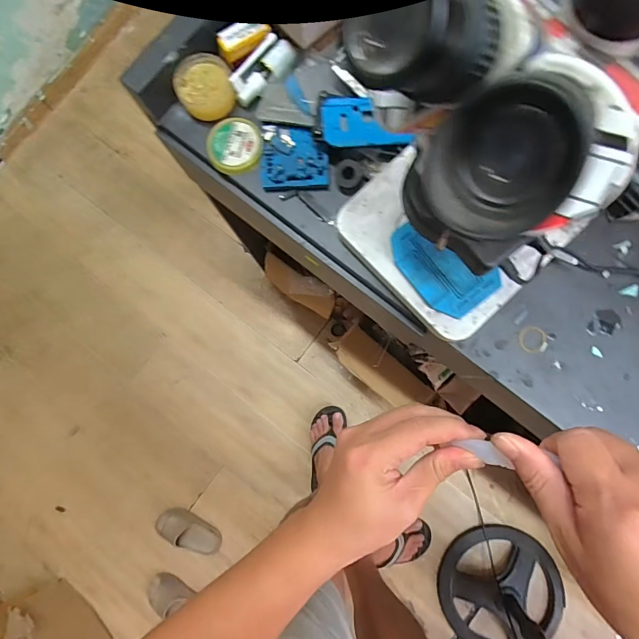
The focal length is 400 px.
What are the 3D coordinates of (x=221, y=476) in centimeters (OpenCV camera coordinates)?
(-29.8, 47.6, 121.3)

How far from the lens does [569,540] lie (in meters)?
0.222

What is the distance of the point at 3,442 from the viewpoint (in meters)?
1.225

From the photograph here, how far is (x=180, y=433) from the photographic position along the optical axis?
124.8 centimetres

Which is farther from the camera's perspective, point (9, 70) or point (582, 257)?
point (9, 70)

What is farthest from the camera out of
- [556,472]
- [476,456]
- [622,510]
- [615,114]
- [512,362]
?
[512,362]

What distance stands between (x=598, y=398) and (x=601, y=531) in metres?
0.277

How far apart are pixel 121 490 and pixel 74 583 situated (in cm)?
27.4

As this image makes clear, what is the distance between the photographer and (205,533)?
45.53 inches

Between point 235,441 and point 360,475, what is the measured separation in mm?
1033

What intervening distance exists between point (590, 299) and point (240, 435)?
1.033 m

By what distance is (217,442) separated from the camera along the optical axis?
123.6cm

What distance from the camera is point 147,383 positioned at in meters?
1.277

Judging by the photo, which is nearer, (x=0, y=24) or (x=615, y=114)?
(x=615, y=114)

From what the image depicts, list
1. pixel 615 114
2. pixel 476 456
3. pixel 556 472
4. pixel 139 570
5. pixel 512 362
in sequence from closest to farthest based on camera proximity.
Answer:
pixel 615 114 < pixel 556 472 < pixel 476 456 < pixel 512 362 < pixel 139 570

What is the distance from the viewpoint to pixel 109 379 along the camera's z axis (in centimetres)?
128.3

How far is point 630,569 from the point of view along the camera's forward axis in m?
0.194

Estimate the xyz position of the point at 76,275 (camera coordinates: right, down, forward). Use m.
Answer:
(-0.799, -0.143, 1.316)

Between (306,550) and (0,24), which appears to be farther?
(0,24)

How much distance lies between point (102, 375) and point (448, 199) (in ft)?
4.548

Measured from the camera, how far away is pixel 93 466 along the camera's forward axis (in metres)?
1.222

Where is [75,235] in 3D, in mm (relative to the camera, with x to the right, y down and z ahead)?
(-821, -283, 1346)

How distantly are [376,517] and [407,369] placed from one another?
710mm
